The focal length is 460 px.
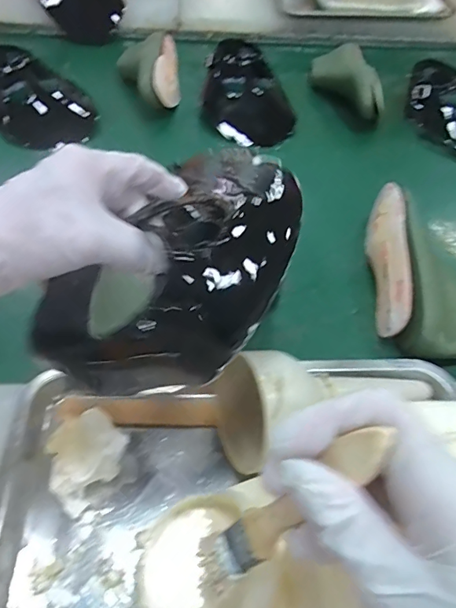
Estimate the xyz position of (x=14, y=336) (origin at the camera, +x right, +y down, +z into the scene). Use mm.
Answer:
(-235, 35, 501)

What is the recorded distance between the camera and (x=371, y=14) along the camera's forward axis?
0.955 metres

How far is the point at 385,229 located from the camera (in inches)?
22.47

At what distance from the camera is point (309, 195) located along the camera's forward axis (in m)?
0.697

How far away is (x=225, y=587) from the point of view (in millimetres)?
231

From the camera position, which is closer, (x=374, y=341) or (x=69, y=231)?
(x=69, y=231)

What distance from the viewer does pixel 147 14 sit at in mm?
946

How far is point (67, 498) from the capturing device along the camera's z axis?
1.123ft

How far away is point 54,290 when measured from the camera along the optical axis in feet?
0.999

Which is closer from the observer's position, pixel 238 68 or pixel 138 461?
pixel 138 461

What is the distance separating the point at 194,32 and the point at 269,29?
0.164m

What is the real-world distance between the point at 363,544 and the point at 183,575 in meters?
0.184

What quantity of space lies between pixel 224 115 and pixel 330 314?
1.326 ft

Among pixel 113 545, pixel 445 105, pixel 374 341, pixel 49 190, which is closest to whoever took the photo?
pixel 49 190

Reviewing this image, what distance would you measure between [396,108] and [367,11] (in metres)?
0.289

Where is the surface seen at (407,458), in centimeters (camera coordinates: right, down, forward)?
(5.9, 5.1, 15.1)

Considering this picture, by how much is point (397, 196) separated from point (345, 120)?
28.7 cm

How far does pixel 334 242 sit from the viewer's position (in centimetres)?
64.5

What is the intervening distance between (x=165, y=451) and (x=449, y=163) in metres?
0.655

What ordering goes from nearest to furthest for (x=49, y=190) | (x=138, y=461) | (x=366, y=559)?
1. (x=366, y=559)
2. (x=49, y=190)
3. (x=138, y=461)

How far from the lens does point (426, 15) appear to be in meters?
0.971

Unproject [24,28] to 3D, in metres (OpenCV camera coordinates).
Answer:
(-0.421, -0.570, 0.943)

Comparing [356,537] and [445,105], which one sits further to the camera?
[445,105]
